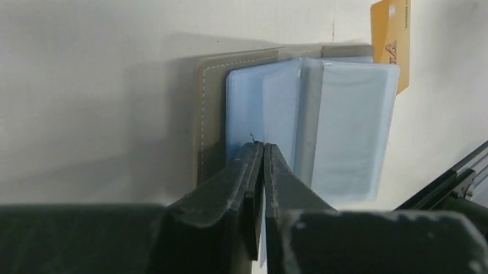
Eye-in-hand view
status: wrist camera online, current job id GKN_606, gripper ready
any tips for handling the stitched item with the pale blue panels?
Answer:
grip it gently by an edge so the thin panels don't get bent or creased.
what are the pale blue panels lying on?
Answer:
a grey-beige stitched backing
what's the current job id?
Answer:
the current job id is GKN_606.
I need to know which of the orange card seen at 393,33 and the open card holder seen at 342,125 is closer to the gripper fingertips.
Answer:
The open card holder.
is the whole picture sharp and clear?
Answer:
no, it's a bit soft, and the dark gripper at the bottom looks blurry.
